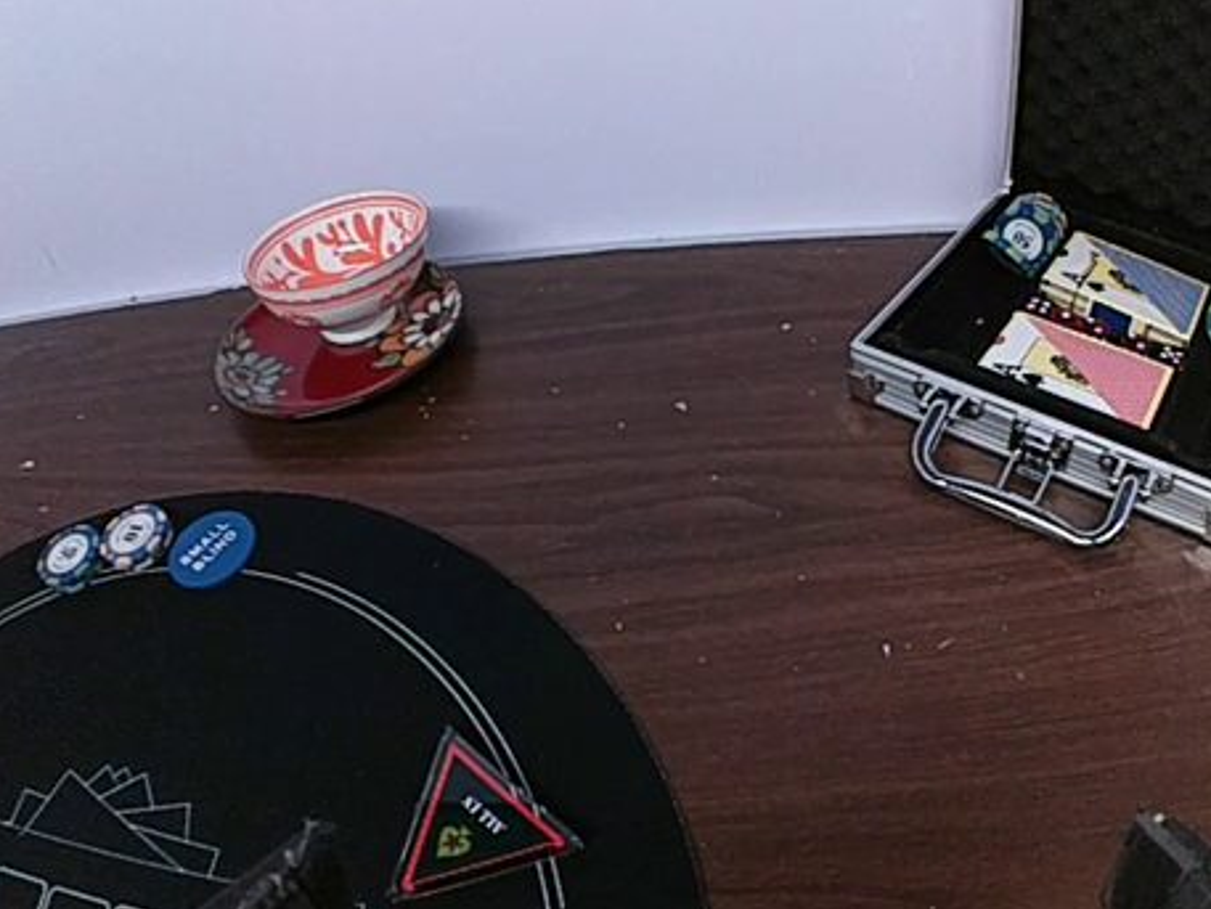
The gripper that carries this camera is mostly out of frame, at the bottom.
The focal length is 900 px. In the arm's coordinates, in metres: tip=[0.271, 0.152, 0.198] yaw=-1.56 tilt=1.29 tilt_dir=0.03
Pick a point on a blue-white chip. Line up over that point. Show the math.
Blue-white chip: at (210, 552)
Spot straight below the gripper: below the picture
Gap right in the picture ≈ -0.262 m
Gap up in the picture ≈ 0.214 m
Picture right, in the arm's axes = (cos(yaw), sin(yaw)) = (cos(-1.56), sin(-1.56)) = (0.011, -1.000)
Picture up, in the arm's axes = (-sin(yaw), cos(yaw)) = (1.000, 0.011)
Move = gap right * picture right + gap up * picture up = -0.262 * (0.011, -1.000) + 0.214 * (1.000, 0.011) = (0.211, 0.264) m
Target = tip + move = (0.271, 0.152) + (0.211, 0.264) = (0.482, 0.416) m
Length of the move = sqrt(0.211^2 + 0.264^2) = 0.338 m
Already lined up (within 0.02 m)? 0.338 >= 0.02, so no
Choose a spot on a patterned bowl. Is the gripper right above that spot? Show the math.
Patterned bowl: at (369, 271)
Spot straight below the gripper: below the picture
Gap right in the picture ≈ -0.200 m
Gap up in the picture ≈ 0.360 m
Picture right, in the arm's axes = (cos(yaw), sin(yaw)) = (cos(-1.56), sin(-1.56)) = (0.011, -1.000)
Picture up, in the arm's axes = (-sin(yaw), cos(yaw)) = (1.000, 0.011)
Move = gap right * picture right + gap up * picture up = -0.200 * (0.011, -1.000) + 0.360 * (1.000, 0.011) = (0.358, 0.204) m
Target = tip + move = (0.271, 0.152) + (0.358, 0.204) = (0.629, 0.356) m
Length of the move = sqrt(0.358^2 + 0.204^2) = 0.412 m
Lined up (within 0.02 m)? 0.412 >= 0.02, so no
